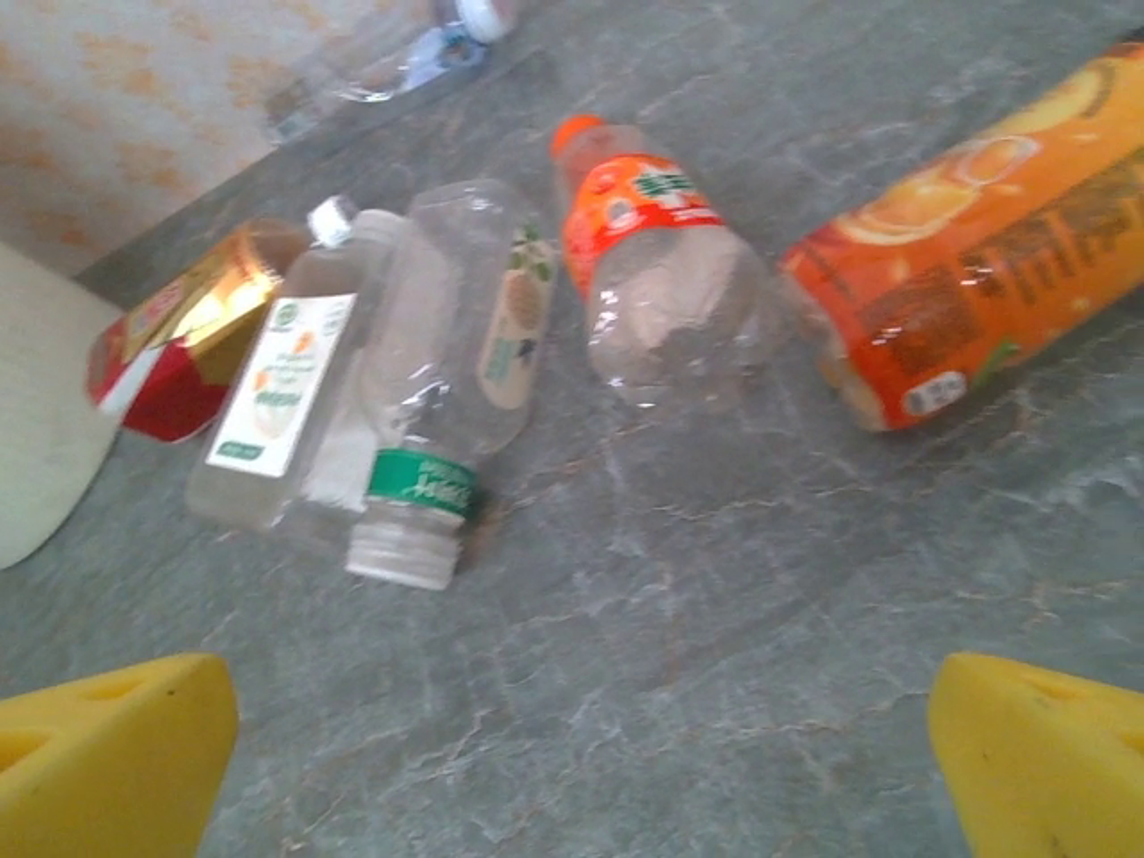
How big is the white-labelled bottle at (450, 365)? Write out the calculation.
Actual span ≈ 16.0 cm
Edges: (402, 581), (492, 180)
Span in the image = √((492 - 402)² + (581 - 180)²) = 411 px
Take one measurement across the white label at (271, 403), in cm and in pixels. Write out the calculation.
Actual span ≈ 8.5 cm
Edges: (244, 471), (314, 298)
Span in the image = √((314 - 244)² + (471 - 298)²) = 187 px
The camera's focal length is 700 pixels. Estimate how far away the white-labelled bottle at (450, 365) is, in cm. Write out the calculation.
Depth = focal length × actual span / span in the image = 700 × 16.0 / 411 = 27.3 cm
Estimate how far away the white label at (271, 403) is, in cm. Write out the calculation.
Depth = focal length × actual span / span in the image = 700 × 8.5 / 187 = 31.8 cm
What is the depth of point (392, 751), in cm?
27.2
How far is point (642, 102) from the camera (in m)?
0.339
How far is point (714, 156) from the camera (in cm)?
30.3
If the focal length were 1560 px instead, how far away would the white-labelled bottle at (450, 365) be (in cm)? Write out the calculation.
Depth = focal length × actual span / span in the image = 1560 × 16.0 / 411 = 60.7 cm
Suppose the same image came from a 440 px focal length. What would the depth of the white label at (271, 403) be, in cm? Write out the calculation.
Depth = focal length × actual span / span in the image = 440 × 8.5 / 187 = 20.0 cm
